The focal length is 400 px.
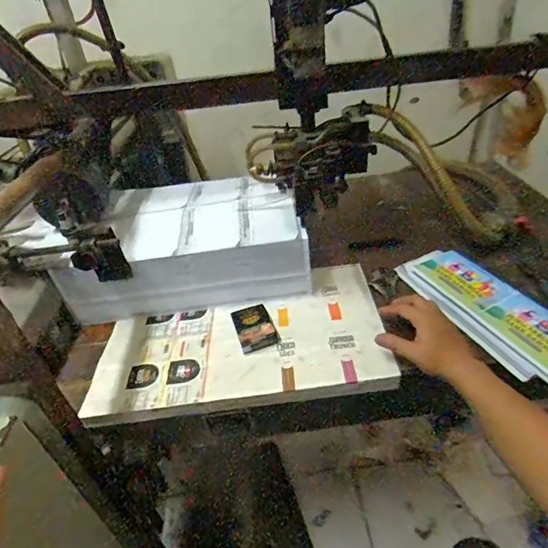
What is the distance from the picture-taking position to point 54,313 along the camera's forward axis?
71.0 cm

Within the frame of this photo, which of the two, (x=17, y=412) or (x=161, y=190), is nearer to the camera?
(x=17, y=412)

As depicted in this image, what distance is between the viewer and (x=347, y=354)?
0.64 meters

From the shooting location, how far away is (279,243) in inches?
27.37

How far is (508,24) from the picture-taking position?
1218 mm

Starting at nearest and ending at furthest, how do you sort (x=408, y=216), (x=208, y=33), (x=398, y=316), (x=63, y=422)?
(x=63, y=422), (x=398, y=316), (x=408, y=216), (x=208, y=33)

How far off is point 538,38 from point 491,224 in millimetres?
371

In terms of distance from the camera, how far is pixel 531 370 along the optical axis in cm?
55.4

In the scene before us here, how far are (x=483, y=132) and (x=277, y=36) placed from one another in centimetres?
69.7

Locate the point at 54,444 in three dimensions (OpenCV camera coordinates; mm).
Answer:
(-253, 197, 471)

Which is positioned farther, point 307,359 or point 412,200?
point 412,200

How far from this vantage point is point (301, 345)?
661 millimetres

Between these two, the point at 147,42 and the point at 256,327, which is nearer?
the point at 256,327

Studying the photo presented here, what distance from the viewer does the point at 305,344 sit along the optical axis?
0.66m

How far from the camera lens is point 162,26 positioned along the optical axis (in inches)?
57.22

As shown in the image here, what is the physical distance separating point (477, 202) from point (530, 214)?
207 mm

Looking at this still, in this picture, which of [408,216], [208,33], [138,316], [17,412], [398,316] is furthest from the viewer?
[208,33]

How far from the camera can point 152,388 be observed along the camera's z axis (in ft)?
2.07

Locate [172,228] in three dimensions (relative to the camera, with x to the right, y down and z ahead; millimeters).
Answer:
(-190, -84, 750)

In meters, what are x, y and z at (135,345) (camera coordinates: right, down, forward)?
(-0.241, 0.124, 0.703)

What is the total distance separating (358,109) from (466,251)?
347mm

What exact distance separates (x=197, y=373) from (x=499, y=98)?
890 millimetres

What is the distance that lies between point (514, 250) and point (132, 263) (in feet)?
2.29
